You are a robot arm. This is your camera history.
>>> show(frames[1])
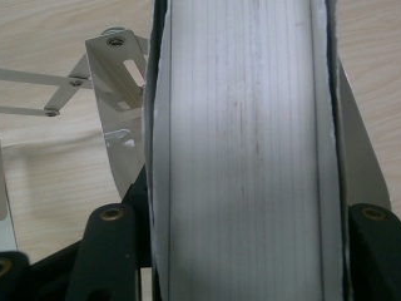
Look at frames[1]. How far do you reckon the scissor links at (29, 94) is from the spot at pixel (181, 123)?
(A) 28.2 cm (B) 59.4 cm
A
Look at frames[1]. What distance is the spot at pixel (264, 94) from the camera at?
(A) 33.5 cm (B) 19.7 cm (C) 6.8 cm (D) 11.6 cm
C
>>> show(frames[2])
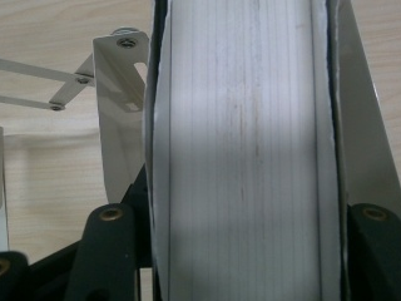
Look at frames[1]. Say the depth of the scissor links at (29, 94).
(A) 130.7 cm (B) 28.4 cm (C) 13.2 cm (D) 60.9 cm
B
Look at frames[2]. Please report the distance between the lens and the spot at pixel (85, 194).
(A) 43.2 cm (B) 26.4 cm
B
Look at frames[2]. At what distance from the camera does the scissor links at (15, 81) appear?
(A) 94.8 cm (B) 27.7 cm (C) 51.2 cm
B
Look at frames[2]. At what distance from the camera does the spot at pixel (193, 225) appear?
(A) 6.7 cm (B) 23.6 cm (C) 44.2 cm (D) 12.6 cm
A
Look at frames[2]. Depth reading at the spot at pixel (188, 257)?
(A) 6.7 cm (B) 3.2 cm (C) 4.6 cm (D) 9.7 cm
A
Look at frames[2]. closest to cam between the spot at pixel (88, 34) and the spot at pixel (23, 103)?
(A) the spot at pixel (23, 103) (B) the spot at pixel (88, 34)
A
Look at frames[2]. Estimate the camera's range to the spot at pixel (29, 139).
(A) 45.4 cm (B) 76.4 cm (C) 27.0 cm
C
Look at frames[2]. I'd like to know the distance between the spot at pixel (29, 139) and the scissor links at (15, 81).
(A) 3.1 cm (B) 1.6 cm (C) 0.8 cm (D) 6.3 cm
D
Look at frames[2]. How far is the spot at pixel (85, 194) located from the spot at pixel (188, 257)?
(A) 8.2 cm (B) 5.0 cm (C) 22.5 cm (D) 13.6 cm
C
